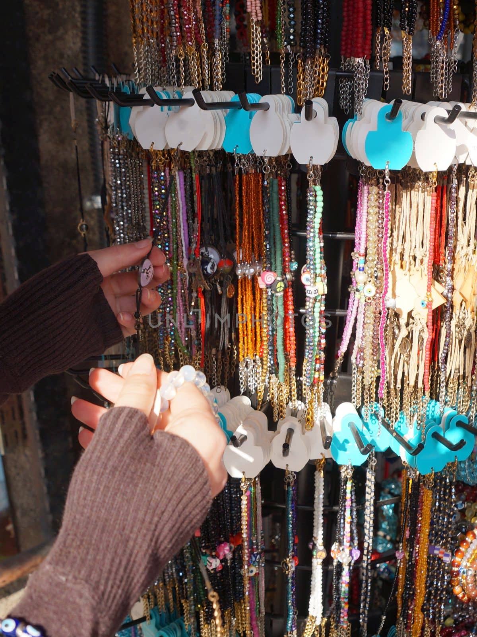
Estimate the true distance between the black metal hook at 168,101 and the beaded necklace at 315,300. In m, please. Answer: Approx. 0.220 m
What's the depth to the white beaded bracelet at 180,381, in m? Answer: Approx. 0.644 m
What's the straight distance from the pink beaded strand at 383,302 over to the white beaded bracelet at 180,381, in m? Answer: Approx. 0.234 m
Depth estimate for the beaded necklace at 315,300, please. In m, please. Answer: Approx. 0.788 m
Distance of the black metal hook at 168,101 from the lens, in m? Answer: Approx. 0.718 m
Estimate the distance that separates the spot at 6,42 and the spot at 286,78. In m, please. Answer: Approx. 0.401 m
